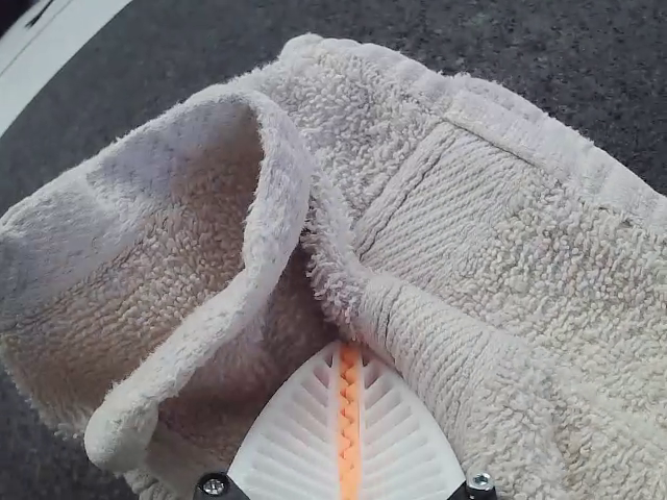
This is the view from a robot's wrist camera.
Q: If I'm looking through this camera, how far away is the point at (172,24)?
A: ~26 centimeters
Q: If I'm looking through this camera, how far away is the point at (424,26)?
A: ~18 centimeters
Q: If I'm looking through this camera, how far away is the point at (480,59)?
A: ~16 centimeters
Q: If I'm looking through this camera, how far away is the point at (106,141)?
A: ~23 centimeters
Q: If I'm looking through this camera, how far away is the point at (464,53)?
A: ~16 centimeters
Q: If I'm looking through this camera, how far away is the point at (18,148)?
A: ~28 centimeters
